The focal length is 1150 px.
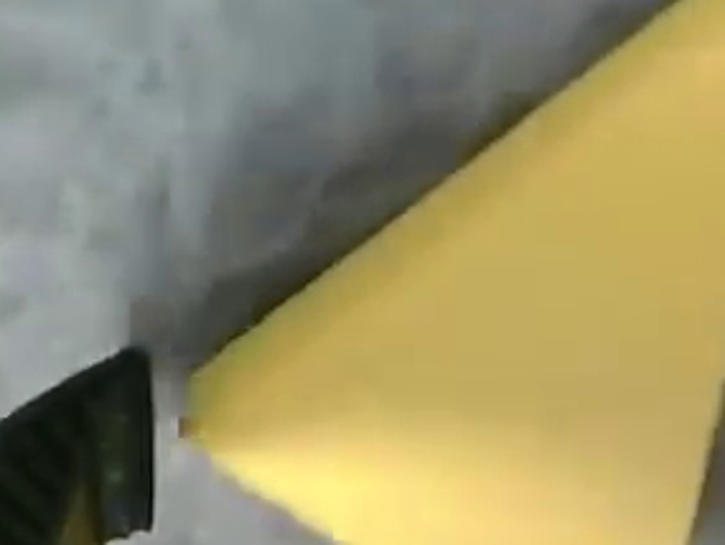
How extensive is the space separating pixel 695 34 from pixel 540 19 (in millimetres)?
11

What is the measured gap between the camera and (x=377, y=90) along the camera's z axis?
0.094m

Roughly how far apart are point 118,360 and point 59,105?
0.091 feet

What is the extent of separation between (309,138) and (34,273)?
0.032 metres

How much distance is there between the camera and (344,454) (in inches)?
4.23

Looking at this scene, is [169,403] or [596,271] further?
[169,403]

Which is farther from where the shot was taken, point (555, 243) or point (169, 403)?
point (169, 403)

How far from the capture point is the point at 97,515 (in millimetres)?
109

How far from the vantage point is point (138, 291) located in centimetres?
11.0

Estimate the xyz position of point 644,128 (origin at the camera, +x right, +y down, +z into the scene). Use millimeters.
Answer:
(20, -11, 88)

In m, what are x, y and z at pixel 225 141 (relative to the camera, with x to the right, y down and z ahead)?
(-0.012, -0.011, 0.097)

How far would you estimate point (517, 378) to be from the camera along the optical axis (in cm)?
10.2

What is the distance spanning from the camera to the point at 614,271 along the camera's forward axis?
0.311ft

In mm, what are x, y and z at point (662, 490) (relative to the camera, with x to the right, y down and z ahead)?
(26, 19, 109)

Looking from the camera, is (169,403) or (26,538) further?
(169,403)

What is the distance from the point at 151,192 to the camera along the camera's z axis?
0.332 feet

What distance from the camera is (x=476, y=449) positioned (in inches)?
4.19

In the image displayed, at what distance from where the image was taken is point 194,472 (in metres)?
0.127

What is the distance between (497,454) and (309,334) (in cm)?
2.0

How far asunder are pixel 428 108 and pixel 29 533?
1.92 inches
